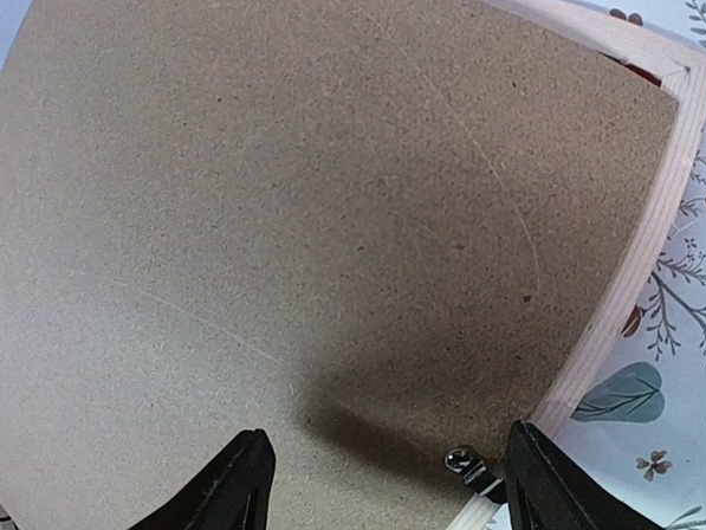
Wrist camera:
Check whether the end effector's approach axis comes within 30 mm of the board seen at 296,199. Write 1 for yes and 0 for no.
0

Along the approach axis only, how far from the fingertips to the board seen at 296,199?
39 mm

Compute the distance between the fingertips and the small metal turn clip seen at 473,469.
25 mm

